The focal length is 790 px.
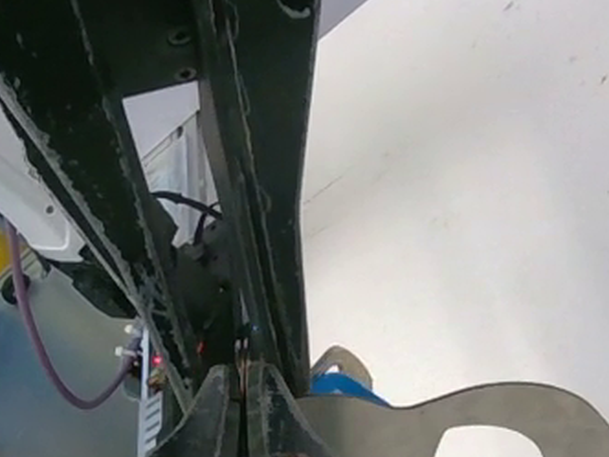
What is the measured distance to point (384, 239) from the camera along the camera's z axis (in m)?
0.56

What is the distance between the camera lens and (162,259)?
0.14 metres

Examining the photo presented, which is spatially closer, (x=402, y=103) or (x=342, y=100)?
(x=402, y=103)

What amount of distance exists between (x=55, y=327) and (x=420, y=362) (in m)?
0.49

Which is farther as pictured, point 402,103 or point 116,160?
point 402,103

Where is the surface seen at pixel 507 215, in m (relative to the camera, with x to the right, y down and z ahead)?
(0.124, -0.007, 0.498)

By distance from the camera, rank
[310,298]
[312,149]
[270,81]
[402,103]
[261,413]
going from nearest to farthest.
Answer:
[261,413], [270,81], [310,298], [402,103], [312,149]

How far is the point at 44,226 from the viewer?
0.55 meters

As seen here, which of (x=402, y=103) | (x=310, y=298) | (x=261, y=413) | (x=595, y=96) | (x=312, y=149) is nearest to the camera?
(x=261, y=413)

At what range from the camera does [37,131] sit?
0.421 ft

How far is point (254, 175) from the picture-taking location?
0.456 feet

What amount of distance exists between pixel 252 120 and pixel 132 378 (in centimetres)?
57.3

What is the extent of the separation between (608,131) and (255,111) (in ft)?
1.31

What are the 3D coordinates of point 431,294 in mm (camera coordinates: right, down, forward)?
(79, 42, 501)

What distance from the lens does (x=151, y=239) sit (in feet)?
0.46

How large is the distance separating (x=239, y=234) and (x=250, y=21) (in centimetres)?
3.7

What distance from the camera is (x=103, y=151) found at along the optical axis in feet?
0.43

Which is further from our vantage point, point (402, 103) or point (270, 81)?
point (402, 103)

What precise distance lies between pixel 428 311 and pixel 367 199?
0.425 feet

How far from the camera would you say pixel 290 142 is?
139mm

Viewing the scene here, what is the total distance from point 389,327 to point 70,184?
394 millimetres

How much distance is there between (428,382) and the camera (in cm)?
46.4

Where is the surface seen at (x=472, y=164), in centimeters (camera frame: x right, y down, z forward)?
(11.2, -4.2, 54.6)
